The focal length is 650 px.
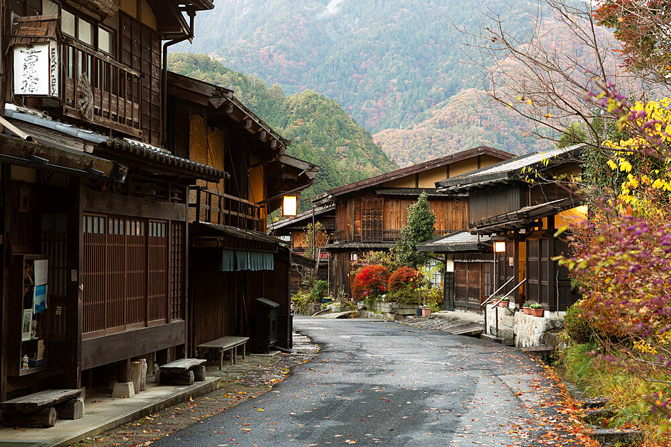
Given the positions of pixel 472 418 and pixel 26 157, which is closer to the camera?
pixel 26 157

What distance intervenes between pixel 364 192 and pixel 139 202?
34.4m

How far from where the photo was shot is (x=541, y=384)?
14.8 m

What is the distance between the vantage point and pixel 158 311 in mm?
13266

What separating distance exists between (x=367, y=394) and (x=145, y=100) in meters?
8.05

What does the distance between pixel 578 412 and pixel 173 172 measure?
28.0 feet

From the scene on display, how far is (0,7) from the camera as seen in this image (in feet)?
32.8

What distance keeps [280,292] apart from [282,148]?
4950 mm

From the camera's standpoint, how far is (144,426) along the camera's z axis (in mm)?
10086

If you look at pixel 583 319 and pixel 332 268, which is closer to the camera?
pixel 583 319

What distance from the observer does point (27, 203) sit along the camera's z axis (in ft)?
32.7

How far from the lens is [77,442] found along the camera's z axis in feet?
28.8

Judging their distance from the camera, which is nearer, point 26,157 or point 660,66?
point 26,157

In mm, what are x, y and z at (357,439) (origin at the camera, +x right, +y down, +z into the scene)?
(329, 3174, 9555)

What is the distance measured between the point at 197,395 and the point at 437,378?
5.94 meters

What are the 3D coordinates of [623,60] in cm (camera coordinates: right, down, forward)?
(483, -273, 1095)

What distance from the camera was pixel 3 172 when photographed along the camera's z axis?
934 cm

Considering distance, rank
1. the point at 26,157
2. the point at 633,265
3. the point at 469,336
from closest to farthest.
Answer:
the point at 633,265 < the point at 26,157 < the point at 469,336

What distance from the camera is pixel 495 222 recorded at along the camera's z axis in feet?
80.7

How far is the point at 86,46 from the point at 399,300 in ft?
91.8

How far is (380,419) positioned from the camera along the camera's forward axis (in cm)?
1105

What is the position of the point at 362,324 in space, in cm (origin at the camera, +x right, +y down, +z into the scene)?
(145, 536, 3475)

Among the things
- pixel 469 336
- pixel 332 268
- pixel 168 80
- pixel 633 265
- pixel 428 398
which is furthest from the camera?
pixel 332 268
